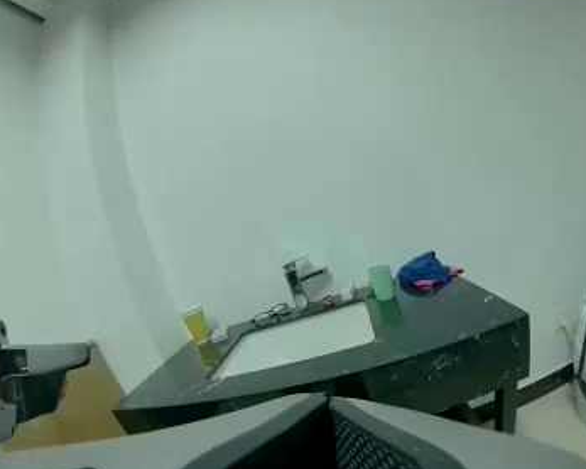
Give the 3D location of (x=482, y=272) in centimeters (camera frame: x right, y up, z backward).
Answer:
(72.4, -12.8, -81.5)

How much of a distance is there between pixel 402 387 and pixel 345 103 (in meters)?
0.906

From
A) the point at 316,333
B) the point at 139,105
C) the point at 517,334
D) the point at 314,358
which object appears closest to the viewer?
the point at 517,334

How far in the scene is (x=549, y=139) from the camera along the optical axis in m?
0.742

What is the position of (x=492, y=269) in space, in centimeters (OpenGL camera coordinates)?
(76.8, -11.4, -80.6)

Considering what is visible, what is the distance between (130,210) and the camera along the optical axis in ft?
3.183

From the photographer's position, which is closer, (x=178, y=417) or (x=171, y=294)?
(x=178, y=417)

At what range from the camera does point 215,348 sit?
76.3 cm

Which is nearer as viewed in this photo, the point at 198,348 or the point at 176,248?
the point at 198,348

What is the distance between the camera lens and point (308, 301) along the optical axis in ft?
2.851

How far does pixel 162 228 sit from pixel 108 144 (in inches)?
16.75

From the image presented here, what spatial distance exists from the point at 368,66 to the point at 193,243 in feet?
3.100

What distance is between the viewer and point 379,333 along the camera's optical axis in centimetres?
50.9

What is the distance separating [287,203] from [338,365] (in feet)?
2.017

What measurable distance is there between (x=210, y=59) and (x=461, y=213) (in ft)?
3.786

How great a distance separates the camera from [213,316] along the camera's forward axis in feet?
3.247

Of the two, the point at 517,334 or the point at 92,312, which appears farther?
the point at 92,312

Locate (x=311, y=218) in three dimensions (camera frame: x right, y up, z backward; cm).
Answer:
(6.5, 5.8, -91.6)

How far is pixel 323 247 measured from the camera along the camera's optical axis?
912 mm

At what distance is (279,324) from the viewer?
2.684ft

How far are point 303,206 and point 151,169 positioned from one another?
2.134 feet

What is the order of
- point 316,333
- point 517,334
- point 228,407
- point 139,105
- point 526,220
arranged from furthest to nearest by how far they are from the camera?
point 139,105 → point 526,220 → point 316,333 → point 228,407 → point 517,334

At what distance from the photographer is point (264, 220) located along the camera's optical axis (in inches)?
37.16
